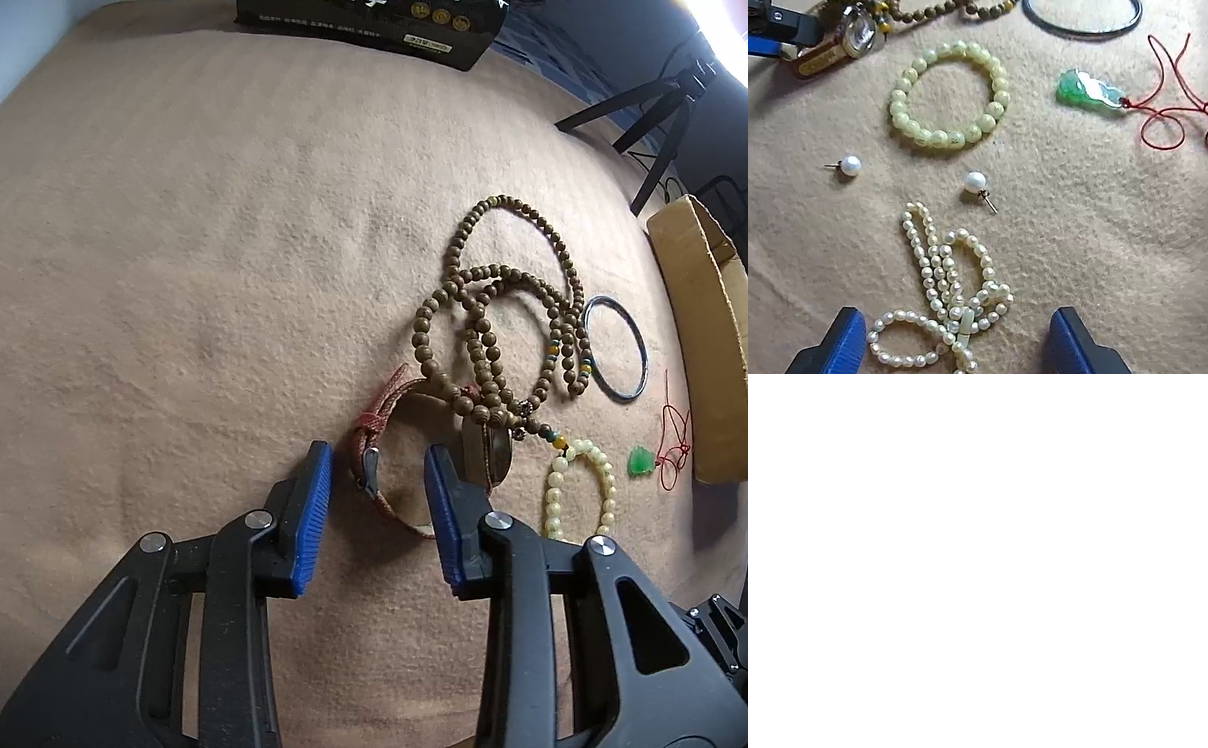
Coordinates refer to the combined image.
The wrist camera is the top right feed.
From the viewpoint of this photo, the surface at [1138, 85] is 16.0 cm away.
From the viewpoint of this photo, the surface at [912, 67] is 18.0 cm away.
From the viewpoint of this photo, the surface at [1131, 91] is 15.8 cm away.
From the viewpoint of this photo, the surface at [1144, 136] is 14.7 cm away.
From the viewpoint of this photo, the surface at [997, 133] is 15.8 cm away.
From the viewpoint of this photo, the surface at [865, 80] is 18.5 cm away.
